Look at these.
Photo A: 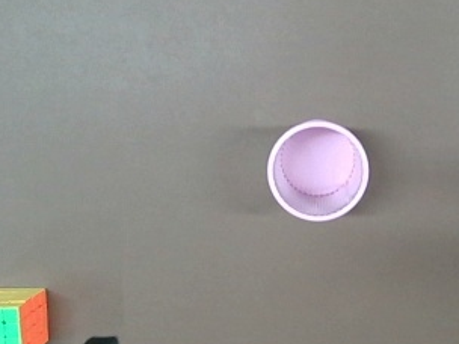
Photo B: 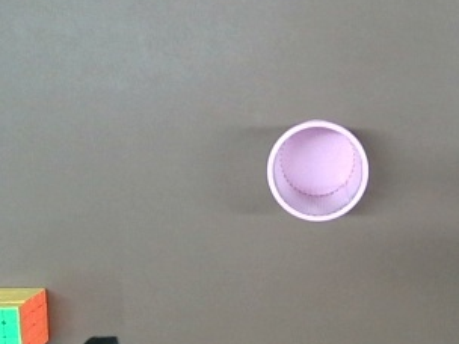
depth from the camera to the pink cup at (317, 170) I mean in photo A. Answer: About 60.2 cm.
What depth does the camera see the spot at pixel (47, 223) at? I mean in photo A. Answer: About 66.1 cm.
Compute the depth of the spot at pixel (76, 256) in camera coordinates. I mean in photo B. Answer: About 66.2 cm.
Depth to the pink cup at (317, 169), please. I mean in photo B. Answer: About 60.2 cm.
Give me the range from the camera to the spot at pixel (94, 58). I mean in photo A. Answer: About 63.0 cm.
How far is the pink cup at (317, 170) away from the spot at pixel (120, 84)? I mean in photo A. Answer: About 22.3 cm.
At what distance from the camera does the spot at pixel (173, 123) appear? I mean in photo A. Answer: About 62.7 cm.
